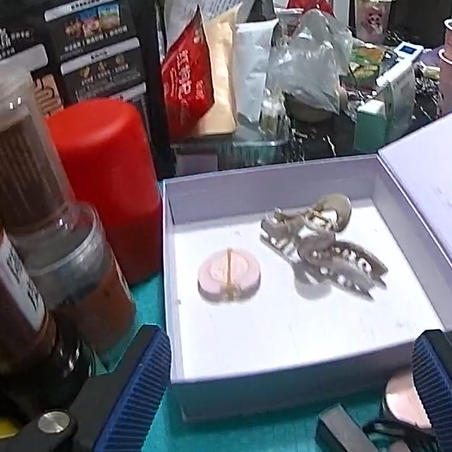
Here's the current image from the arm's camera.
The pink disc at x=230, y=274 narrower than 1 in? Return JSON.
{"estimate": false}

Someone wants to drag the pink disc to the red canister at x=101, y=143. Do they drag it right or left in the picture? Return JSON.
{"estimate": "left"}

